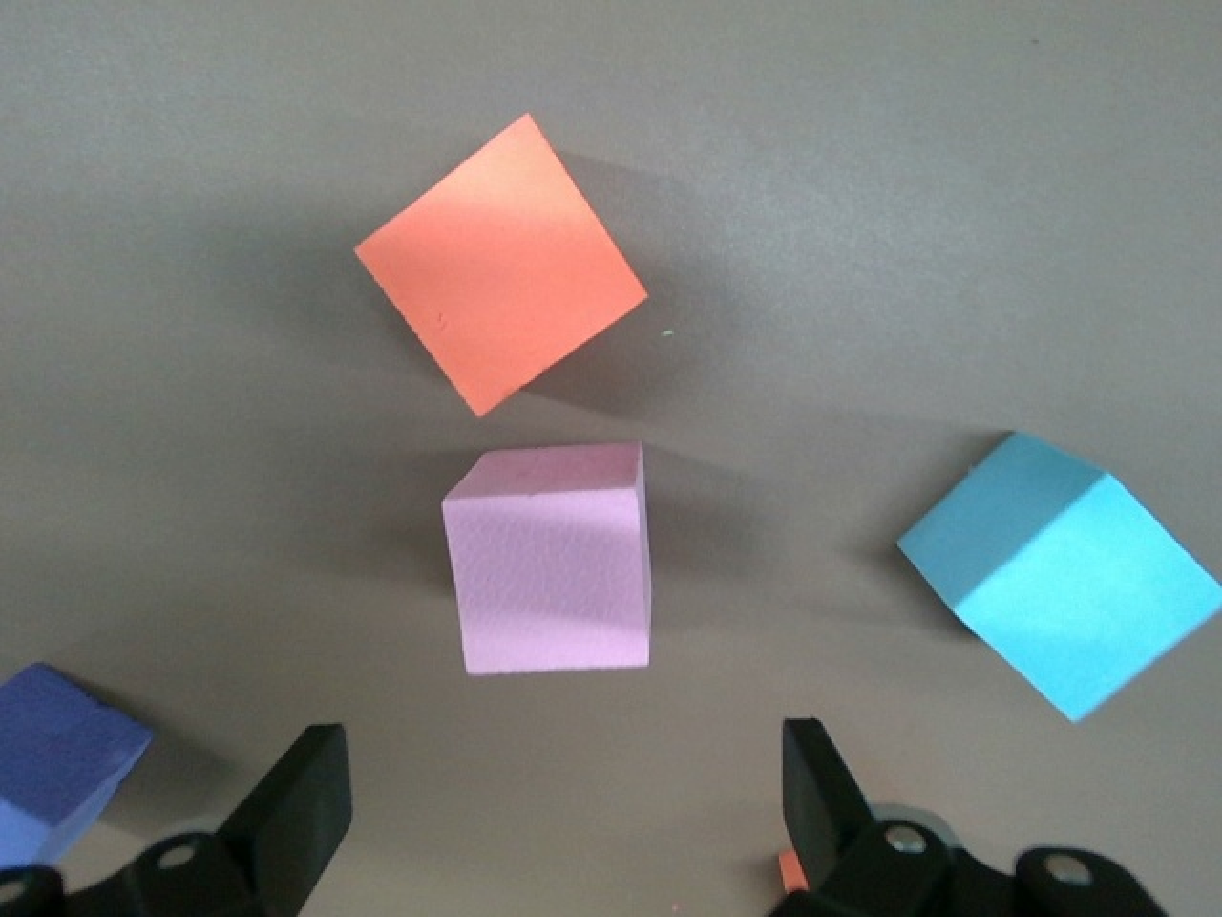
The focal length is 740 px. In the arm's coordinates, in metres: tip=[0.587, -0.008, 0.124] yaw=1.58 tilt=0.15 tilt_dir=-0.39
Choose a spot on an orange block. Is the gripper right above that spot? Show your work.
Orange block: at (503, 268)
Where the gripper would land: (590, 601)
Offset right in the picture ≈ -0.023 m
Offset up in the picture ≈ 0.099 m
Picture right, in the arm's axes = (cos(yaw), sin(yaw)) = (cos(1.58), sin(1.58)) = (-0.009, 1.000)
Picture up, in the arm's axes = (-sin(yaw), cos(yaw)) = (-1.000, -0.009)
Move = offset right × picture right + offset up × picture up = -0.023 × (-0.009, 1.000) + 0.099 × (-1.000, -0.009) = (-0.099, -0.024) m
Goal = tip + move = (0.587, -0.008) + (-0.099, -0.024) = (0.488, -0.032) m
Distance to move = √((-0.099)² + (-0.024)²) = 0.102 m
Lined up (within 0.02 m)? 0.102 ≥ 0.02, so no
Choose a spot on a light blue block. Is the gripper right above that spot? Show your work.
Light blue block: at (1041, 553)
Where the gripper would land: (590, 601)
Offset right in the picture ≈ 0.136 m
Offset up in the picture ≈ 0.016 m
Picture right, in the arm's axes = (cos(yaw), sin(yaw)) = (cos(1.58), sin(1.58)) = (-0.009, 1.000)
Picture up, in the arm's axes = (-sin(yaw), cos(yaw)) = (-1.000, -0.009)
Move = offset right × picture right + offset up × picture up = 0.136 × (-0.009, 1.000) + 0.016 × (-1.000, -0.009) = (-0.017, 0.136) m
Goal = tip + move = (0.587, -0.008) + (-0.017, 0.136) = (0.570, 0.128) m
Distance to move = √((-0.017)² + 0.136²) = 0.137 m
Lined up (within 0.02 m)? 0.137 ≥ 0.02, so no
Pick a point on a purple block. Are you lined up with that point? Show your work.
Purple block: at (545, 524)
Where the gripper would land: (590, 601)
Offset right in the picture ≈ -0.013 m
Offset up in the picture ≈ 0.025 m
Picture right, in the arm's axes = (cos(yaw), sin(yaw)) = (cos(1.58), sin(1.58)) = (-0.009, 1.000)
Picture up, in the arm's axes = (-sin(yaw), cos(yaw)) = (-1.000, -0.009)
Move = offset right × picture right + offset up × picture up = -0.013 × (-0.009, 1.000) + 0.025 × (-1.000, -0.009) = (-0.025, -0.013) m
Goal = tip + move = (0.587, -0.008) + (-0.025, -0.013) = (0.562, -0.021) m
Distance to move = √((-0.025)² + (-0.013)²) = 0.028 m
Lined up (within 0.02 m)? 0.028 ≥ 0.02, so no
